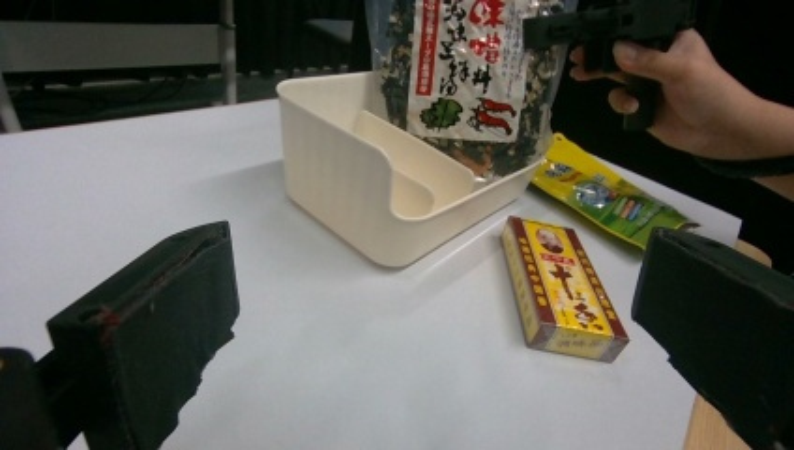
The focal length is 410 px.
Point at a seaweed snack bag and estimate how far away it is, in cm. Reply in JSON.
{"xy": [467, 85], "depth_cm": 34.3}
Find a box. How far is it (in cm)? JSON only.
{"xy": [572, 323], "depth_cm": 25.0}
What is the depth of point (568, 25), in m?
0.321
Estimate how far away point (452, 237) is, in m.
0.327
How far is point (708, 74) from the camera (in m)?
0.319
